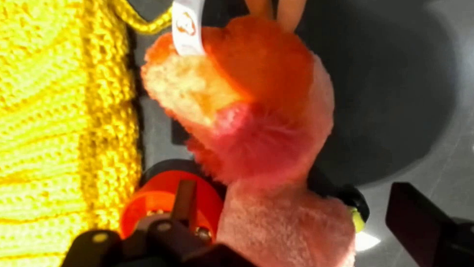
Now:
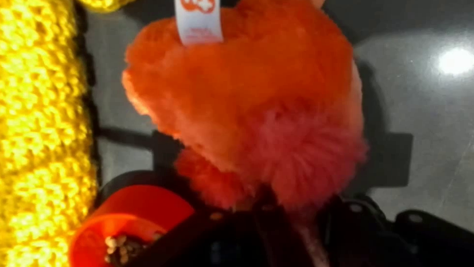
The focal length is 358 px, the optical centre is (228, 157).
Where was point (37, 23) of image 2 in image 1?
[100, 46]
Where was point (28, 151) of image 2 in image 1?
[92, 141]
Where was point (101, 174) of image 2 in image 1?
[144, 161]
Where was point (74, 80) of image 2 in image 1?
[126, 88]
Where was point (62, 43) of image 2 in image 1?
[118, 60]
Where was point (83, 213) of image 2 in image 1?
[130, 191]
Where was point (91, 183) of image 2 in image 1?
[137, 167]
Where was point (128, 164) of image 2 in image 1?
[165, 153]
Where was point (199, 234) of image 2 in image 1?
on the gripper
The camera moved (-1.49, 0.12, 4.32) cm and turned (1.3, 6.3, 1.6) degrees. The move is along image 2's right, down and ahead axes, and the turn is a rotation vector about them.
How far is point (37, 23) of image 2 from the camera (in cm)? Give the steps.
Same point in image 1: (100, 46)
Lens distortion: small
With the camera's turn undone = (100, 46) rotated by (-1.3, -6.3, -1.6) degrees = (52, 54)
Shift in y = 54 − 23 = 31 px
Pixels from centre = 54 − 157 = -103 px
Depth = (focal length × move down − pixels from centre × move ahead) / shift = (358 × 0.12 − (-103) × 4.32) / 31 = (42.96 − (-444.96)) / 31 = 487.92 / 31 = 15.7 cm
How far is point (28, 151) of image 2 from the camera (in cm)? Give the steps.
Same point in image 1: (92, 141)
Lens distortion: small
With the camera's turn undone = (92, 141) rotated by (-1.3, -6.3, -1.6) degrees = (45, 153)
Shift in x = 45 − 28 = 17 px
Pixels from centre = 45 − 228 = -183 px
Depth = (focal length × move right − pixels from centre × move ahead) / shift = (358 × (-1.49) − (-183) × 4.32) / 17 = (-533.42 − (-790.56)) / 17 = 257.14 / 17 = 15.1 cm
